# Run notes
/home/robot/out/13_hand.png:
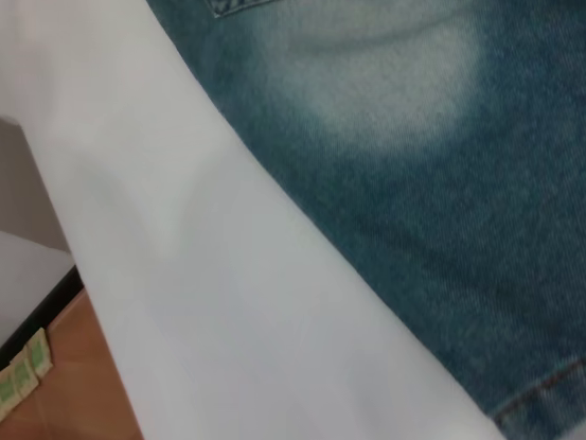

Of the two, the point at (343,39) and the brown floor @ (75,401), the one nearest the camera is the point at (343,39).
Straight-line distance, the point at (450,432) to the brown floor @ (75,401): 54 in.
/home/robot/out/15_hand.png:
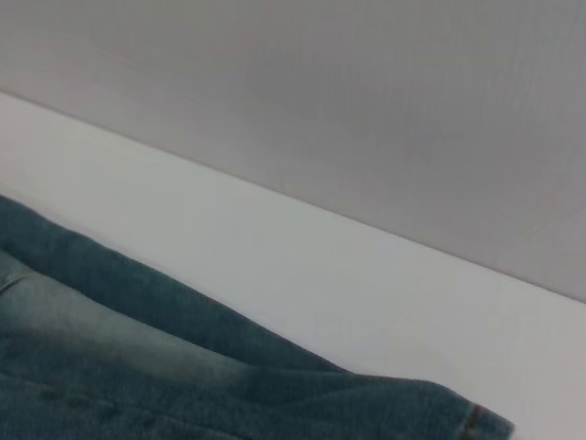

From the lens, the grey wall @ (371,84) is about 11 in away.
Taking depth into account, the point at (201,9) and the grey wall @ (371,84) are 4 in apart.
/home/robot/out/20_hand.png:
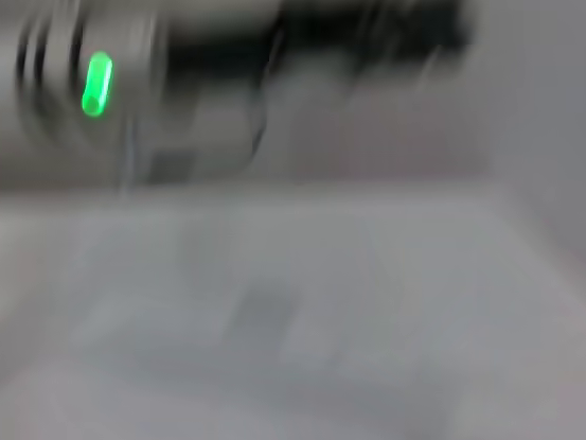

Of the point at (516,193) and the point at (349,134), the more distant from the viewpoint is the point at (349,134).
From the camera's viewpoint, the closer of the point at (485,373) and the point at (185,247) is the point at (485,373).
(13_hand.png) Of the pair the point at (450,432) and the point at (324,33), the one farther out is the point at (324,33).
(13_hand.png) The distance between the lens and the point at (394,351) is 9 in.
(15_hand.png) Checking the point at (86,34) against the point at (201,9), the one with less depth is the point at (201,9).
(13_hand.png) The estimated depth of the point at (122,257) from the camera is 13 in.
